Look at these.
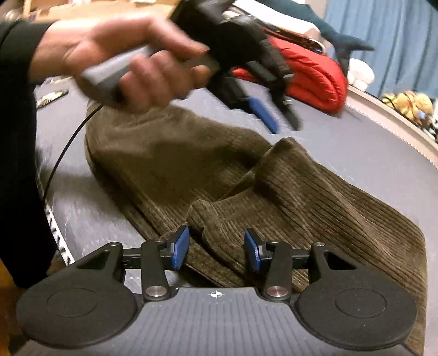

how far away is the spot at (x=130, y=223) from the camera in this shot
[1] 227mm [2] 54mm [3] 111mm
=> [1] 227mm
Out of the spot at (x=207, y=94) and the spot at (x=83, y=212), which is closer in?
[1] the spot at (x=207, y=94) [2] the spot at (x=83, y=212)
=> [2] the spot at (x=83, y=212)
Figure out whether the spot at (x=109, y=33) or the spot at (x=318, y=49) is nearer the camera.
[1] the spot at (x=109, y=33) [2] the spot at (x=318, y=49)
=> [1] the spot at (x=109, y=33)
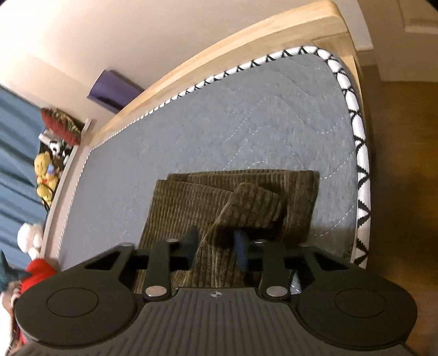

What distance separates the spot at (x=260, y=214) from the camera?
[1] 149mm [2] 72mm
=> [1] 149mm
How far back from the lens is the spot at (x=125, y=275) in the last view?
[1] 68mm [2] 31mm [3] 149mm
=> [1] 68mm
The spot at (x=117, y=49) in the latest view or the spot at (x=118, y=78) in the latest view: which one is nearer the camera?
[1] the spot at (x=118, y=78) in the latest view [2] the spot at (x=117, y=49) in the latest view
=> [2] the spot at (x=117, y=49) in the latest view
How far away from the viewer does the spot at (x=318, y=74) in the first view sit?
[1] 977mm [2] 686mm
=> [2] 686mm
